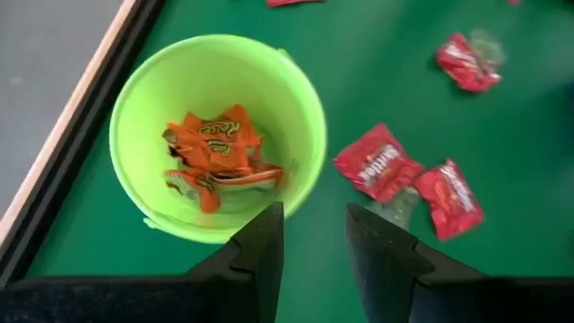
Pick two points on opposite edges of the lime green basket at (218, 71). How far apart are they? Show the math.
True span ≈ 14.6 cm
Edge pixels: (118, 176), (316, 95)
Apparent span = √((316 − 118)² + (176 − 95)²) = 214 px
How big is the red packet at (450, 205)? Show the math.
True span ≈ 8.1 cm
Edge pixels: (432, 169), (463, 231)
Apparent span = √((463 − 432)² + (231 − 169)²) = 69 px
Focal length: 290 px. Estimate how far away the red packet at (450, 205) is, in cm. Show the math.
Depth = focal length × true span / apparent span = 290 × 8.1 / 69 = 34.0 cm
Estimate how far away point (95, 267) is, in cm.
27.4
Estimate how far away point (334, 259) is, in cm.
30.8
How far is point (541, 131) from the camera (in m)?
0.382
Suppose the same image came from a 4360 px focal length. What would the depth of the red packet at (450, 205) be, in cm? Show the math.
Depth = focal length × true span / apparent span = 4360 × 8.1 / 69 = 511.8 cm
